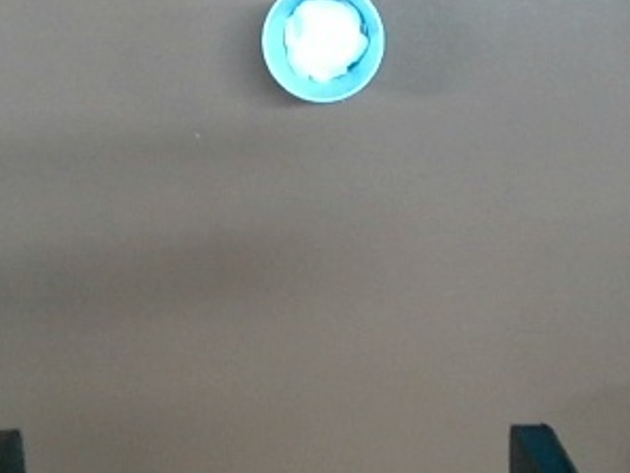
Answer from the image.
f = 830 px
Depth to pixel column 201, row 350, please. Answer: The depth is 25.6 inches.
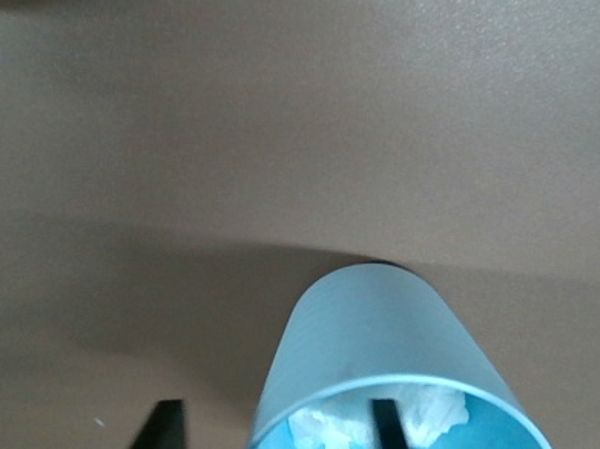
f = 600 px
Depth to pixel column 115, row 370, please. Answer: The depth is 8.6 inches.
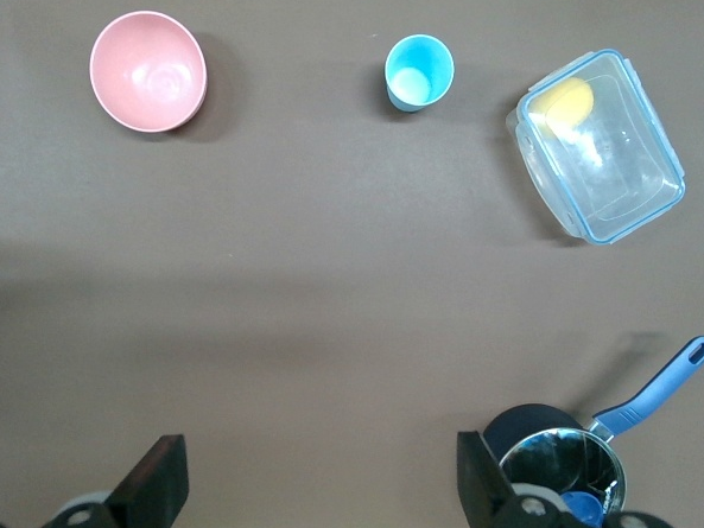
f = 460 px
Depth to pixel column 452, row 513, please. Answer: The depth is 25.8 inches.
